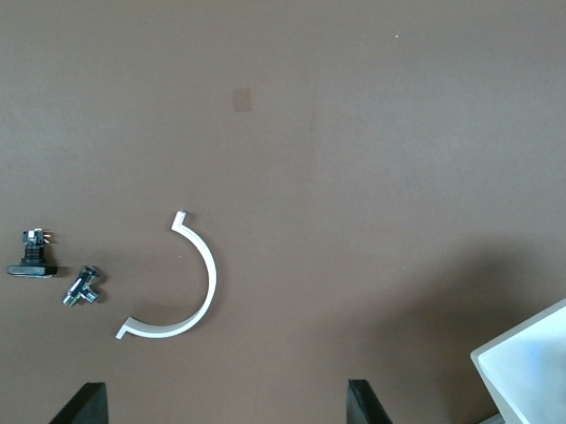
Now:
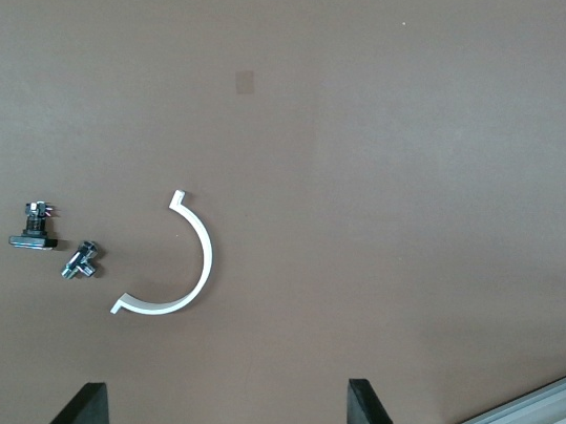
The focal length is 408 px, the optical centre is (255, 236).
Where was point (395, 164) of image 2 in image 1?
[394, 175]
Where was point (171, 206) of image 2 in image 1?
[173, 227]
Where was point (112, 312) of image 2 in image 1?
[118, 337]
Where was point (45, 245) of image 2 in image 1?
[45, 273]
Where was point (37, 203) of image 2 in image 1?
[34, 230]
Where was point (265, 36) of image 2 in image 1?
[260, 53]
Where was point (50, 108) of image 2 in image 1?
[44, 133]
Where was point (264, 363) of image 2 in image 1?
[273, 379]
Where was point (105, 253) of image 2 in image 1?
[107, 278]
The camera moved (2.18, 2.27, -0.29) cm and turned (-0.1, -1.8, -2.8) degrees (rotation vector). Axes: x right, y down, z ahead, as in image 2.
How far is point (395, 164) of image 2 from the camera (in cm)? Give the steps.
In image 1: (394, 175)
Lens distortion: small
Without the rotation = (394, 175) rotated by (0.1, 1.8, 2.8) degrees = (411, 181)
Shift in y = 181 − 164 = 17 px
Pixels from centre = 181 − 236 = -55 px
Depth = (focal length × move down − pixels from centre × move ahead) ÷ shift = (408 × 2.27 − (-55) × (-0.29)) ÷ 17 = (926.16 − 15.95) ÷ 17 = 910.21 ÷ 17 = 53.5 cm
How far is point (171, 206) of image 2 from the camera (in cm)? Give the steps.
In image 1: (173, 227)
Lens distortion: small
Without the rotation = (173, 227) rotated by (0.1, 1.8, 2.8) degrees = (187, 223)
Shift in y = 223 − 206 = 17 px
Pixels from centre = 223 − 236 = -13 px
Depth = (focal length × move down − pixels from centre × move ahead) ÷ shift = (408 × 2.27 − (-13) × (-0.29)) ÷ 17 = (926.16 − 3.77) ÷ 17 = 922.39 ÷ 17 = 54.3 cm
